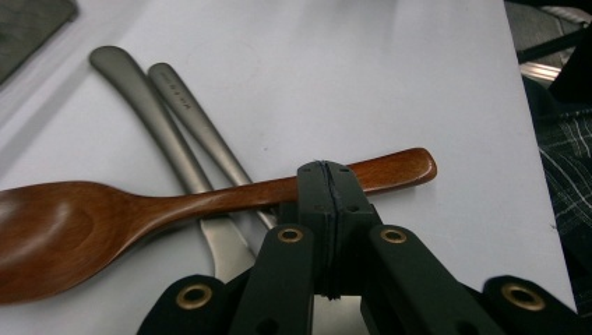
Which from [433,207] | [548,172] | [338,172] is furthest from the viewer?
[548,172]

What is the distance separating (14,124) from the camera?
0.136 m

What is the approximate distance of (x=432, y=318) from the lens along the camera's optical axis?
48 millimetres

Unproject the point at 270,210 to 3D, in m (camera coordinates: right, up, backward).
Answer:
(-0.010, -0.016, -0.116)

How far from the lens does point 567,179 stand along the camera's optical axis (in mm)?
211

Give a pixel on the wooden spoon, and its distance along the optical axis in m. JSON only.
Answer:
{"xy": [140, 215], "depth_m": 0.107}

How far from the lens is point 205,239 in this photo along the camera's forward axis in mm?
113

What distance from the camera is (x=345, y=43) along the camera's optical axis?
7.07 inches

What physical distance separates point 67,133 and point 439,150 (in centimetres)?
17.3

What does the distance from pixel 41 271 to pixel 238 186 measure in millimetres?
68

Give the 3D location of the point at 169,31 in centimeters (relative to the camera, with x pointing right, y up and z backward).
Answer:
(-7.3, 7.9, -17.4)

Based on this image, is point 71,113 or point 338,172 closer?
point 338,172

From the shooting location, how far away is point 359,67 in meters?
0.170

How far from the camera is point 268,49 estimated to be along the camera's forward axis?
0.173m

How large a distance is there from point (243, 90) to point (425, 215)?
10.6 centimetres

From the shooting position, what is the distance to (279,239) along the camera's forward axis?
0.232ft

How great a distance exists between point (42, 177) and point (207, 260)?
0.259 feet

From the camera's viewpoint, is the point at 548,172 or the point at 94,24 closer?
the point at 94,24
